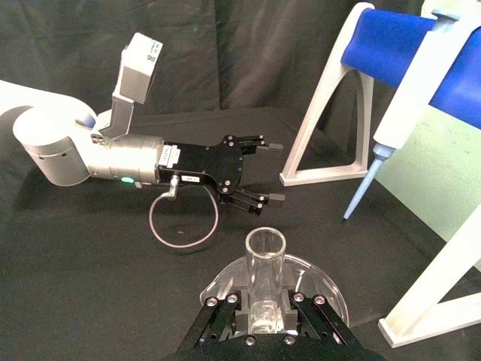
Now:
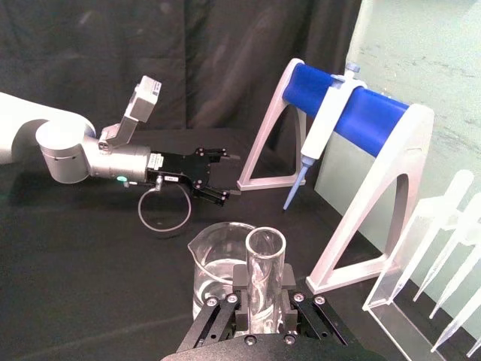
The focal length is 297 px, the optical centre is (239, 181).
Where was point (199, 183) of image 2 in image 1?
[227, 184]
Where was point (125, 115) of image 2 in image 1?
[115, 94]
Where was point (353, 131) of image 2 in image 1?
[465, 103]
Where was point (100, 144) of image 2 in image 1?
[93, 137]
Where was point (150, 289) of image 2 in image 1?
[162, 330]
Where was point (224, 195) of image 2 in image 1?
[261, 201]
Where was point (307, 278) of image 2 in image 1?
[381, 321]
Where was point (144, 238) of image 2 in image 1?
[161, 252]
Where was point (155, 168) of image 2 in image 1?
[169, 166]
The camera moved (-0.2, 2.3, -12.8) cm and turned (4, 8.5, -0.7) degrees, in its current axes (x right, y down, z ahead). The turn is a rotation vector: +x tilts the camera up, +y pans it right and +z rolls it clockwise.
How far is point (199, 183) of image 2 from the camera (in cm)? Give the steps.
Same point in image 1: (227, 184)
Lens distortion: small
With the camera's turn undone = (227, 184) rotated by (-4, -8.5, 0.7) degrees = (182, 205)
Disparity in y = 205 - 183 = 22 px
Pixels from centre = 205 - 181 = 24 px
Depth = (focal length × move down - pixels from centre × move ahead) / disparity = (297 × 2.3 - 24 × (-12.8)) / 22 = (683.1 - (-307.2)) / 22 = 990.3 / 22 = 45.0 cm
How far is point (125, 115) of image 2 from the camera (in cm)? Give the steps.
Same point in image 1: (115, 94)
Lens distortion: small
With the camera's turn undone = (115, 94) rotated by (-4, -8.5, 0.7) degrees = (63, 109)
Disparity in x = 63 - 125 = -62 px
Pixels from centre = 63 - 239 = -176 px
Depth = (focal length × move right - pixels from centre × move ahead) / disparity = (297 × (-0.2) - (-176) × (-12.8)) / (-62) = (-59.4 - 2252.8) / (-62) = -2312.2 / (-62) = 37.3 cm
